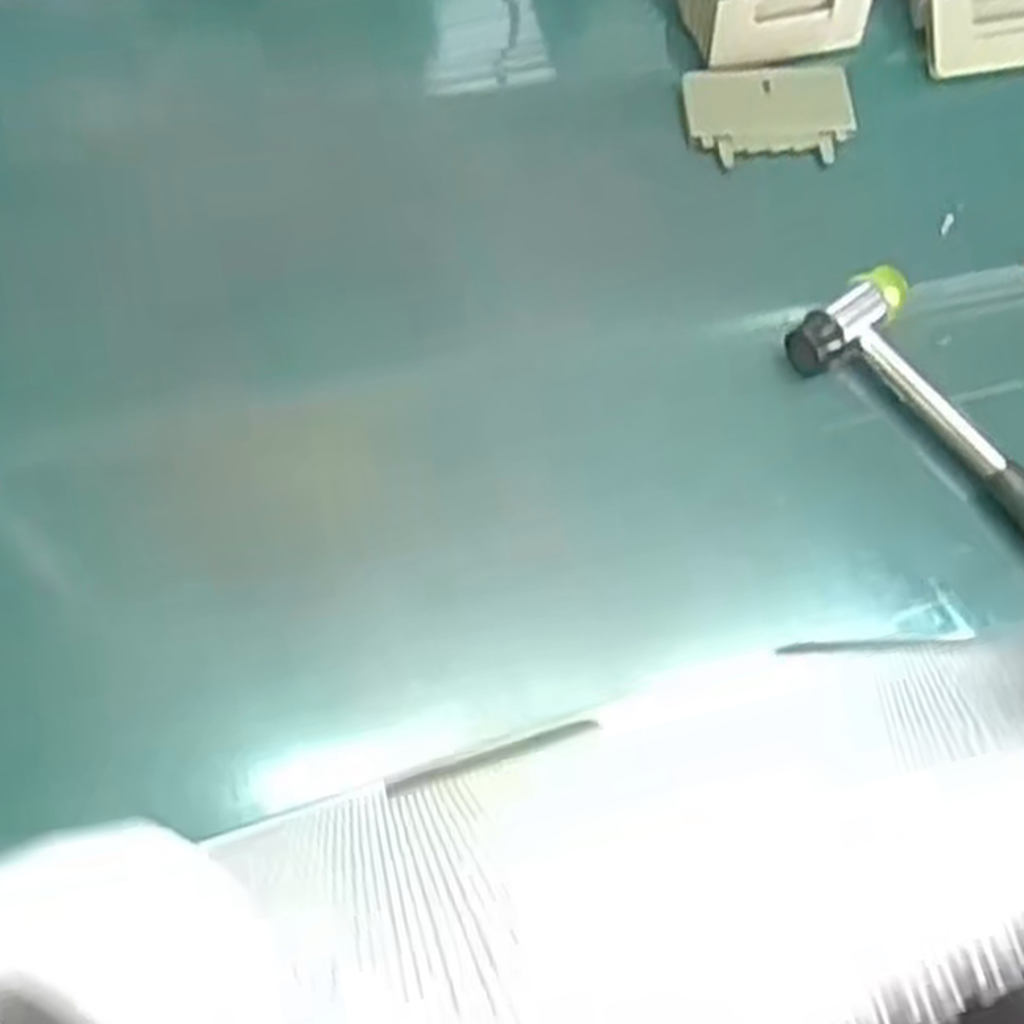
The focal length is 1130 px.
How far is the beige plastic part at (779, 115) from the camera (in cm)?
58.4
